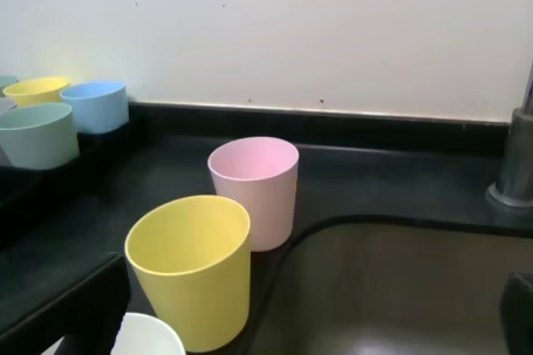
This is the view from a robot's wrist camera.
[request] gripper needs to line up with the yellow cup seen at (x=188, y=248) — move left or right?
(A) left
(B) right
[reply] (A) left
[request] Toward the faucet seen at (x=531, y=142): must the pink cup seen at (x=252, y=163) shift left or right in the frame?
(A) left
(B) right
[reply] (B) right
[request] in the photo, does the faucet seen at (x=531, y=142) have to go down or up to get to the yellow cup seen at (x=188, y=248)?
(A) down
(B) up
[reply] (A) down
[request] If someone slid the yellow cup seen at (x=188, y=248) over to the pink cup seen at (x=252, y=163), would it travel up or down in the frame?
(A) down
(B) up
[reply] (B) up
